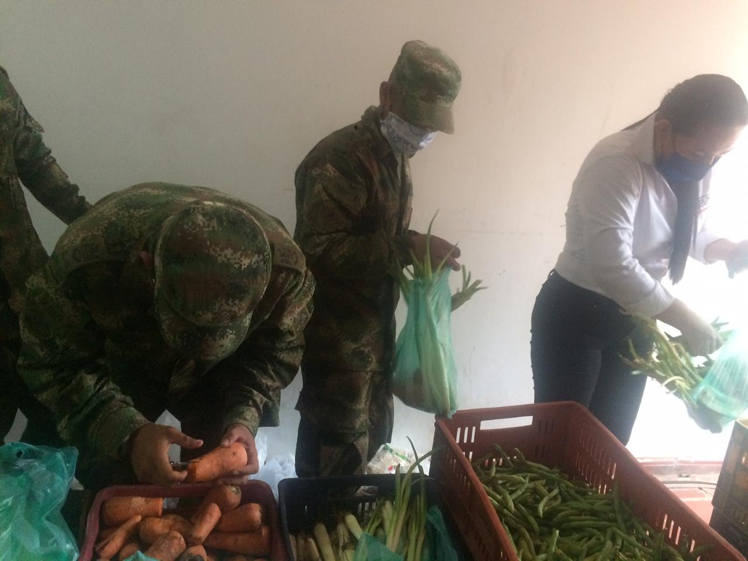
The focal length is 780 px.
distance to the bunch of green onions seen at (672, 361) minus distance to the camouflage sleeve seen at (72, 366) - 0.4 m
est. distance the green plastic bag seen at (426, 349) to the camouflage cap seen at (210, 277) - 0.8 m
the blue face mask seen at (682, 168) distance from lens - 2.0 m
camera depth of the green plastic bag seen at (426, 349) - 2.0 m
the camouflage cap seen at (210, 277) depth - 1.4 m
